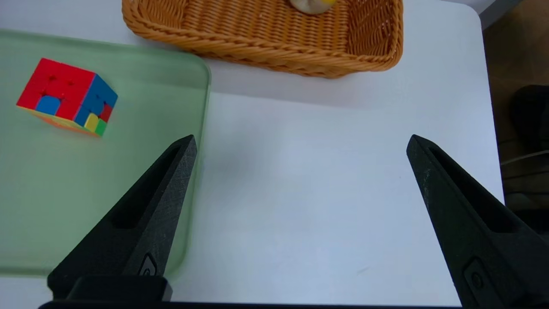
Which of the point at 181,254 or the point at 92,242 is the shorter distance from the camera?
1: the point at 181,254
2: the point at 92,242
2: the point at 92,242
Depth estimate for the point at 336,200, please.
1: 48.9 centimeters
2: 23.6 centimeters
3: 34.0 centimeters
3: 34.0 centimeters
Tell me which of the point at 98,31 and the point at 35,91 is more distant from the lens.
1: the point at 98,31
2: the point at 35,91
1: the point at 98,31
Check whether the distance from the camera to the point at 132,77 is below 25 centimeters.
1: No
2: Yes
1: No
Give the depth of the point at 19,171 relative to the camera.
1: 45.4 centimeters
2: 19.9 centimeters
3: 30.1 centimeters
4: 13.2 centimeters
3: 30.1 centimeters
